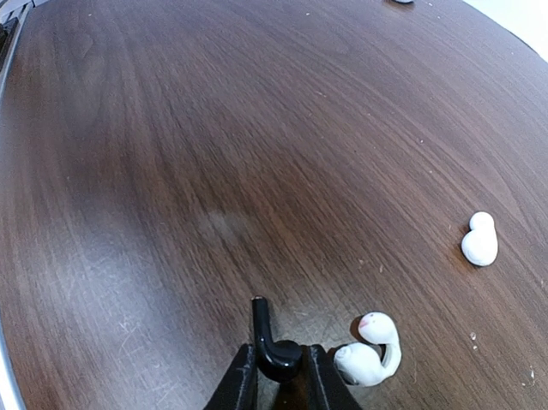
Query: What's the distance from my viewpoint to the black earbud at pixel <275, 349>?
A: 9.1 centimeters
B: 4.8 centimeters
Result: A
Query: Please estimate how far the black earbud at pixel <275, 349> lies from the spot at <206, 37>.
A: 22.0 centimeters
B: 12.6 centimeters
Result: A
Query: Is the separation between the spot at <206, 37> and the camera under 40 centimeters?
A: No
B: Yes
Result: B
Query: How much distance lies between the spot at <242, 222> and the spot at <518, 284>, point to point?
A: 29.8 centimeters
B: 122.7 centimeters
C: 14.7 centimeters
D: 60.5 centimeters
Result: C
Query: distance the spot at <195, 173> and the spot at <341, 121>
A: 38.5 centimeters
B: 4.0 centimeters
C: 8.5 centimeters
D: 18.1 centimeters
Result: C
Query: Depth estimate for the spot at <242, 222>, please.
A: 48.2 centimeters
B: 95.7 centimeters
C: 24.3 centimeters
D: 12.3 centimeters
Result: D
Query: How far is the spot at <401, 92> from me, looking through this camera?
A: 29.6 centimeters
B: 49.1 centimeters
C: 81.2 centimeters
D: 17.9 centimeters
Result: D
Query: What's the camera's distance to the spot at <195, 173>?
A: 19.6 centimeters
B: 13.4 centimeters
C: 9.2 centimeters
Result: B
